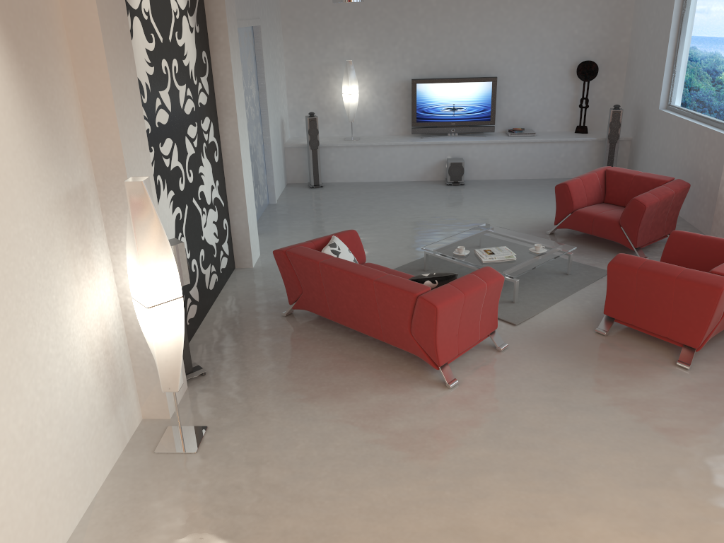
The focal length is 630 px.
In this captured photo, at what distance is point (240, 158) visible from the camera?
6.52 metres

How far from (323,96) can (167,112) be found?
5766 millimetres

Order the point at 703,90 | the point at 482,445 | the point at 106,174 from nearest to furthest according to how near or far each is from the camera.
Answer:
1. the point at 106,174
2. the point at 482,445
3. the point at 703,90

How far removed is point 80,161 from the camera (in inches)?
141

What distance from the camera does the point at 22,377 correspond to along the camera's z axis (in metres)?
3.02

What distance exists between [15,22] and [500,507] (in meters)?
3.54

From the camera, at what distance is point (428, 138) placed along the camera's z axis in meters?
10.2

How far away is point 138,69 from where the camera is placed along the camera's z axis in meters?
4.41

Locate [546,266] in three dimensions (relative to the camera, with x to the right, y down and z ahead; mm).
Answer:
(1982, -49, 6722)

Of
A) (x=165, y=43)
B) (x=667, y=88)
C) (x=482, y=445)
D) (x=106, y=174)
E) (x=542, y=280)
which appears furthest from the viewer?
(x=667, y=88)

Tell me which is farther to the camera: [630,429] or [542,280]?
[542,280]

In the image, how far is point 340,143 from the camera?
10.1 metres

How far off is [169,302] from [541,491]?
2.44 metres

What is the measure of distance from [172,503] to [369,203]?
20.1 ft

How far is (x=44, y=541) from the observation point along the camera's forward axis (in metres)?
3.18

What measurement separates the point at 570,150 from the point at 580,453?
7.05m

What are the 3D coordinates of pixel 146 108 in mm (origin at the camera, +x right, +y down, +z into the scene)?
(-1564, -1180, 4540)

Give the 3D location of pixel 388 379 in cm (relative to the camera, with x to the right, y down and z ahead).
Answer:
(20, 82, 480)

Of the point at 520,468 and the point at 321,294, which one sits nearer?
the point at 520,468

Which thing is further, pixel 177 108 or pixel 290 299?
pixel 290 299

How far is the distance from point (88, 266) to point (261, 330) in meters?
2.13

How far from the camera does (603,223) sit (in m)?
7.00

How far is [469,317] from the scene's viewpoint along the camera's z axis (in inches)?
189
